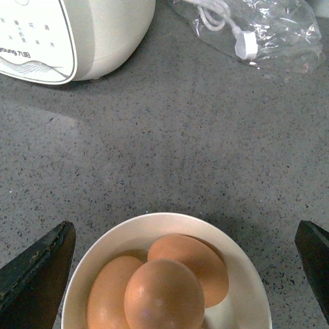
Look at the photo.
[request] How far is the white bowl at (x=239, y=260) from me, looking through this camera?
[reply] About 16.9 centimetres.
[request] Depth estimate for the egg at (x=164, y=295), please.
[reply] About 12.3 centimetres.
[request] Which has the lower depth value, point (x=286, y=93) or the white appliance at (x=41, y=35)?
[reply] The white appliance at (x=41, y=35).
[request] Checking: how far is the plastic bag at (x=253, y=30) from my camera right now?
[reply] About 34.1 centimetres.
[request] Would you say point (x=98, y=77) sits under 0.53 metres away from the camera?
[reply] Yes.
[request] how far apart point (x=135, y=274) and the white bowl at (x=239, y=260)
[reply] About 7.0 centimetres.
